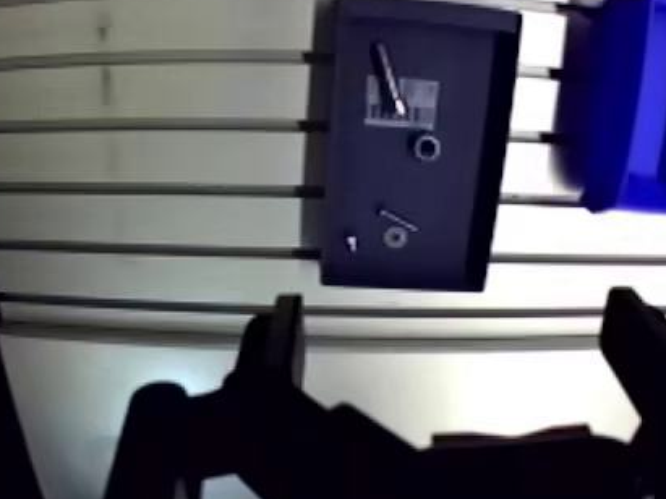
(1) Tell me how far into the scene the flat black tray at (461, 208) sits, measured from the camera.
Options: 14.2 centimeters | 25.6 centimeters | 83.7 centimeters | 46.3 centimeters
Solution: 46.3 centimeters
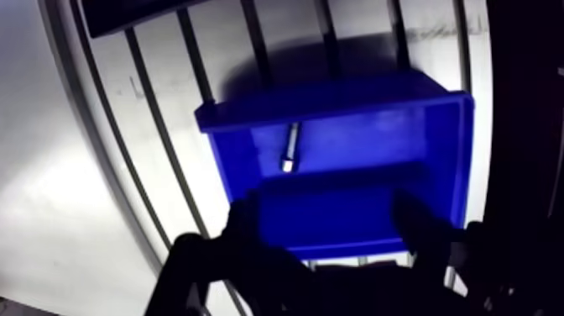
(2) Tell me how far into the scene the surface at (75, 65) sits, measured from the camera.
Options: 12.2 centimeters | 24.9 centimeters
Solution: 24.9 centimeters
